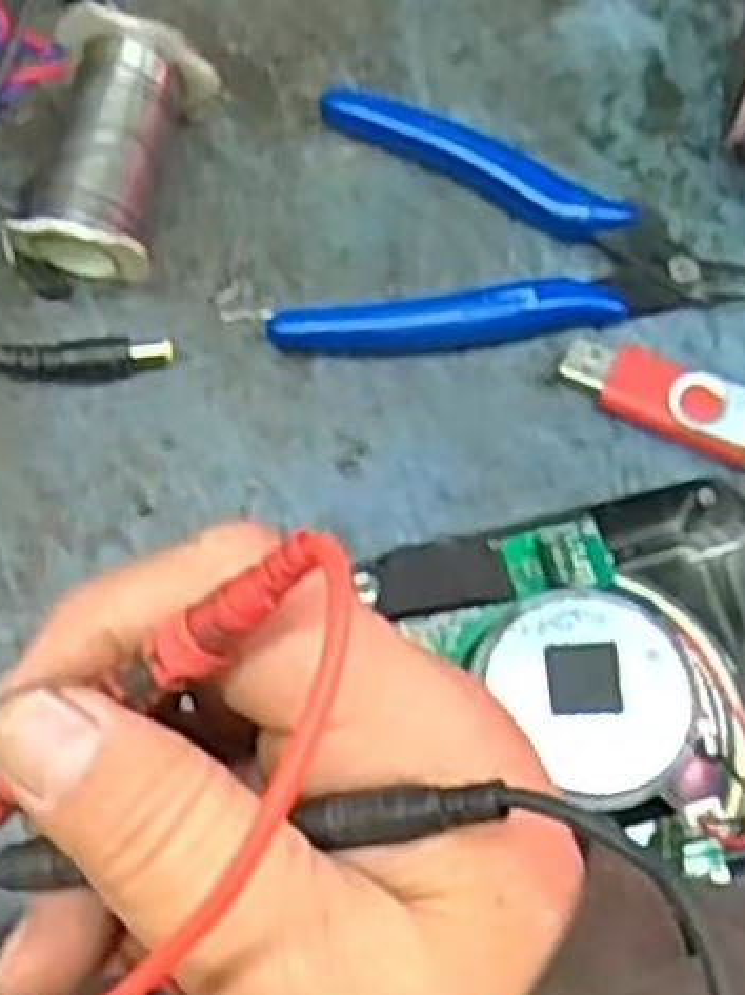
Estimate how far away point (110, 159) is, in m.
0.361
